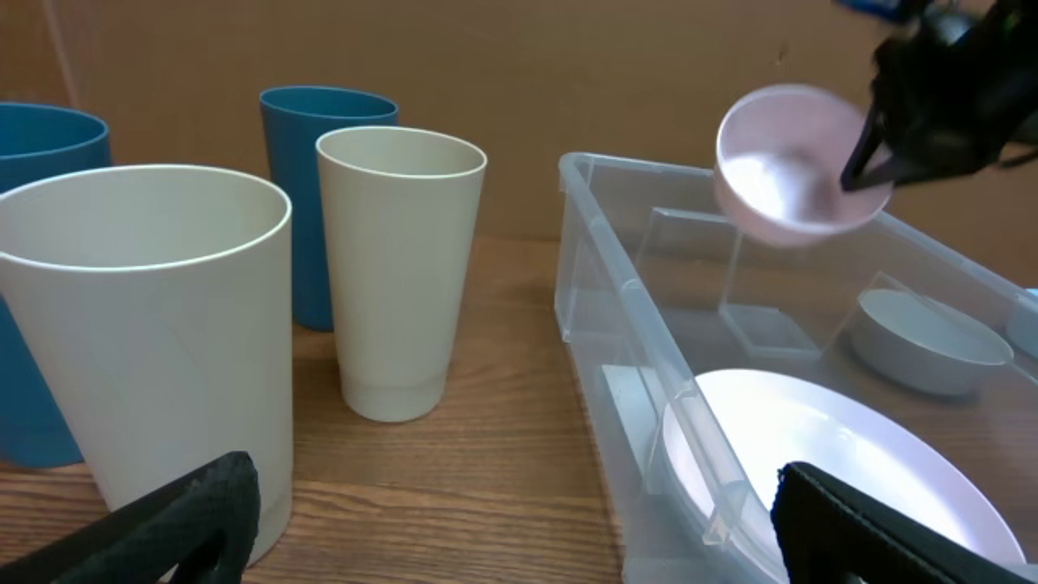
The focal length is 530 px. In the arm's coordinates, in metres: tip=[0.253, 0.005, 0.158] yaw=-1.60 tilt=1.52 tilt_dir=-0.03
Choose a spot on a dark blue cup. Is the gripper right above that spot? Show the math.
Dark blue cup: at (300, 115)
Spot straight below the gripper: below the image
Offset right in the image ≈ -0.134 m
Offset up in the image ≈ 0.257 m
Image right, in the arm's axes = (cos(yaw), sin(yaw)) = (cos(-1.60), sin(-1.60)) = (-0.029, -1.000)
Image up, in the arm's axes = (-sin(yaw), cos(yaw)) = (1.000, -0.029)
Move = offset right * image right + offset up * image up = -0.134 * (-0.029, -1.000) + 0.257 * (1.000, -0.029) = (0.261, 0.127) m
Target = tip + move = (0.253, 0.005) + (0.261, 0.127) = (0.514, 0.132) m
Length of the move = sqrt(0.261^2 + 0.127^2) = 0.290 m
Lined up (within 0.02 m)? 0.290 >= 0.02, so no
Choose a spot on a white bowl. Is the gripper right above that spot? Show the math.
White bowl: at (925, 343)
Spot straight below the gripper: below the image
Offset right in the image ≈ 0.321 m
Offset up in the image ≈ 0.258 m
Image right, in the arm's axes = (cos(yaw), sin(yaw)) = (cos(-1.60), sin(-1.60)) = (-0.029, -1.000)
Image up, in the arm's axes = (-sin(yaw), cos(yaw)) = (1.000, -0.029)
Move = offset right * image right + offset up * image up = 0.321 * (-0.029, -1.000) + 0.258 * (1.000, -0.029) = (0.249, -0.328) m
Target = tip + move = (0.253, 0.005) + (0.249, -0.328) = (0.502, -0.323) m
Length of the move = sqrt(0.249^2 + (-0.328)^2) = 0.412 m
Lined up (within 0.02 m)? 0.412 >= 0.02, so no
